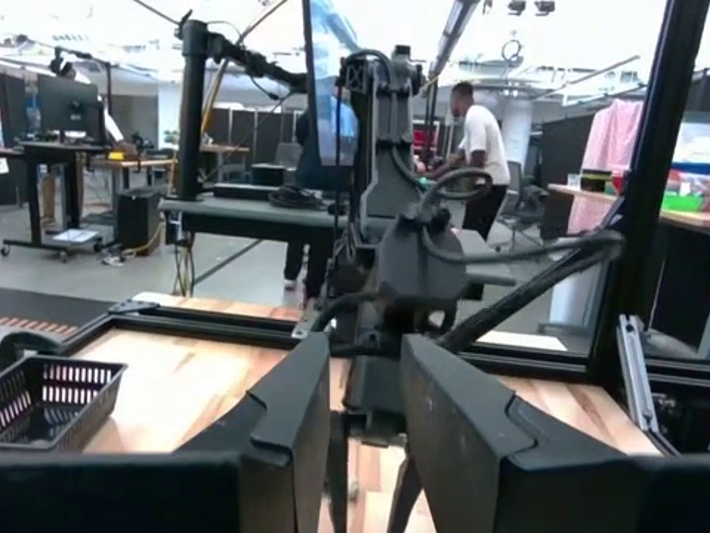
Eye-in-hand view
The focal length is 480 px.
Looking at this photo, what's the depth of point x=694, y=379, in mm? 697 mm from the camera.
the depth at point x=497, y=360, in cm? 69.4 cm.
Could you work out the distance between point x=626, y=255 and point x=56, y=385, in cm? ~70.4 cm
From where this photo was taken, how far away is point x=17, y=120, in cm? Roughly 470.4 cm.
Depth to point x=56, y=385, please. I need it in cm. Around 49.2 cm.
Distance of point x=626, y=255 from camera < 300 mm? no
